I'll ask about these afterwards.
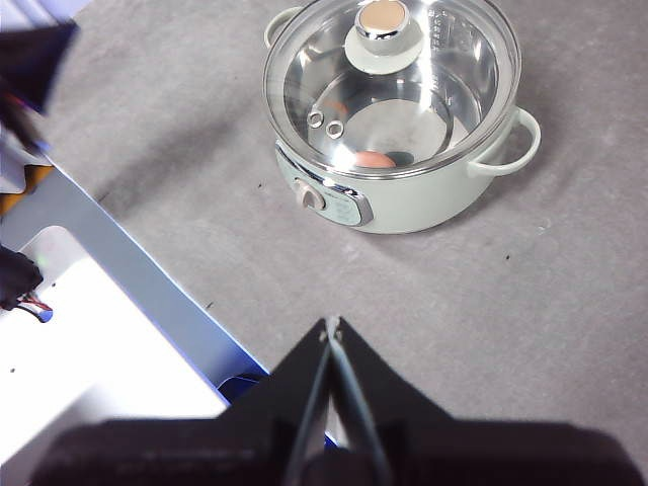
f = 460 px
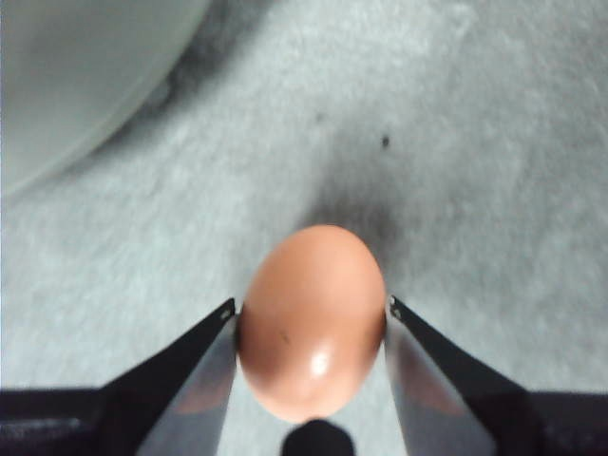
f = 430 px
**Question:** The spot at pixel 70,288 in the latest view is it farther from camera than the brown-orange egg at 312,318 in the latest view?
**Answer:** yes

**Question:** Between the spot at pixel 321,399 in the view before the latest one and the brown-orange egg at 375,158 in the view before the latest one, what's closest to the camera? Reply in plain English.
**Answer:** Pretty sure it's the spot at pixel 321,399 in the view before the latest one.

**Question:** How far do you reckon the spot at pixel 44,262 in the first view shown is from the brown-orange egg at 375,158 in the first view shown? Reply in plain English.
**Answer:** Looks like 42.9 centimeters.

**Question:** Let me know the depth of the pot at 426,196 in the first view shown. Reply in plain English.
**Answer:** Roughly 41.9 centimeters from the viewpoint.

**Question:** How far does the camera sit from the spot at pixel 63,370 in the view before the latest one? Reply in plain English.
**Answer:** About 50.8 centimeters from the camera.

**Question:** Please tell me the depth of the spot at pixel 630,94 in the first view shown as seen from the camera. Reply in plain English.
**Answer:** I'd say 52.8 centimeters.

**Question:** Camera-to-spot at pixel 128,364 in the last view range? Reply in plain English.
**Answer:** Roughly 16.6 centimeters from the viewpoint.

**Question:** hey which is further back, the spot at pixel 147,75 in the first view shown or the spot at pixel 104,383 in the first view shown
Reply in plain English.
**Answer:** The spot at pixel 147,75 in the first view shown lies farther out.

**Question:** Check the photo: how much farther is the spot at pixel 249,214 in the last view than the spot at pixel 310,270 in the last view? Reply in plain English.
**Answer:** My estimate is 4.2 centimeters.

